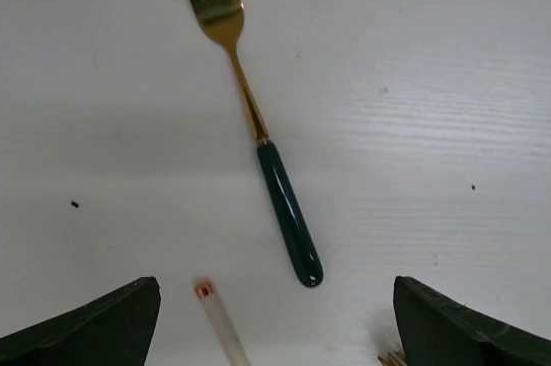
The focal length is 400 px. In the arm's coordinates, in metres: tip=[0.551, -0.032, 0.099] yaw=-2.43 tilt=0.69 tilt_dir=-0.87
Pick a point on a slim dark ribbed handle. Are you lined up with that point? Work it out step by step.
Slim dark ribbed handle: pixel (300, 246)
Spot straight below the gripper: (277, 243)
Error right in the image: about 0.013 m
Error up in the image: about 0.000 m
Image right, in the arm's axes = (cos(yaw), sin(yaw)) = (cos(-2.43), sin(-2.43)) = (-0.757, -0.653)
Image up, in the arm's axes = (-sin(yaw), cos(yaw)) = (0.653, -0.757)
Move = error right * image right + error up * image up = 0.013 * (-0.757, -0.653) + 0.000 * (0.653, -0.757) = (-0.010, -0.008) m
Target = tip + move = (0.551, -0.032) + (-0.010, -0.008) = (0.541, -0.040) m
Length of the move = sqrt((-0.010)^2 + (-0.008)^2) = 0.013 m
Lined up (within 0.02 m)? 0.013 < 0.02, so yes
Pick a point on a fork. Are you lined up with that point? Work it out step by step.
Fork: pixel (219, 11)
Spot straight below the gripper: (277, 243)
Error right in the image: about -0.026 m
Error up in the image: about 0.118 m
Image right, in the arm's axes = (cos(yaw), sin(yaw)) = (cos(-2.43), sin(-2.43)) = (-0.757, -0.653)
Image up, in the arm's axes = (-sin(yaw), cos(yaw)) = (0.653, -0.757)
Move = error right * image right + error up * image up = -0.026 * (-0.757, -0.653) + 0.118 * (0.653, -0.757) = (0.097, -0.072) m
Target = tip + move = (0.551, -0.032) + (0.097, -0.072) = (0.648, -0.104) m
Length of the move = sqrt(0.097^2 + (-0.072)^2) = 0.121 m
Lined up (within 0.02 m)? 0.121 >= 0.02, so no
